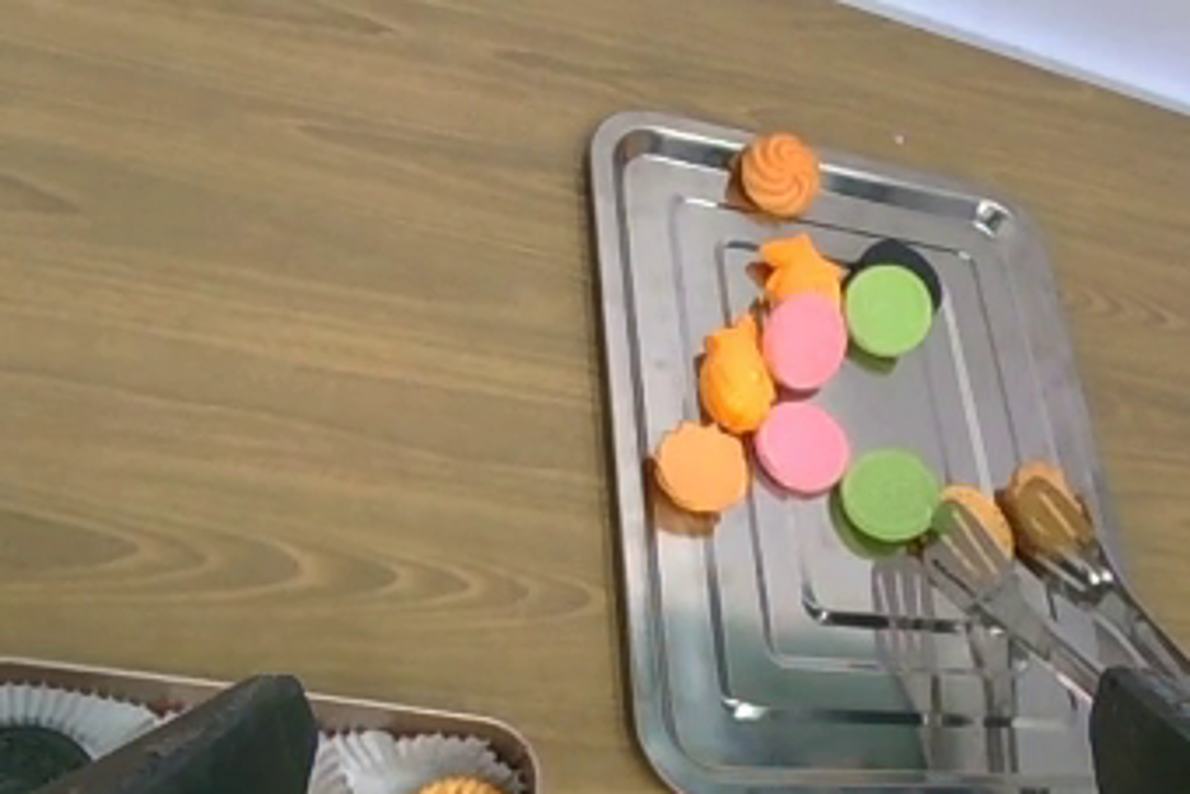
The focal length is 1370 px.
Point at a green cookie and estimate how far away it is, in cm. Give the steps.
Pixel: (890, 494)
Endpoints: (855, 463), (922, 530)
Apparent size = √((922 - 855)² + (530 - 463)²) = 95 px
Physical size ≈ 4.2 cm
Depth = focal length × physical size / apparent size = 1370 × 4.2 / 95 = 60.6 cm
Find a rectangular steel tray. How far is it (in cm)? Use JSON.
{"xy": [775, 697], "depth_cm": 54.6}
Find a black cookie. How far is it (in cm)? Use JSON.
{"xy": [5, 760], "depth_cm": 40.8}
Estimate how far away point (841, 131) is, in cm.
71.8
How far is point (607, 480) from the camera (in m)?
0.561
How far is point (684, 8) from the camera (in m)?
0.715
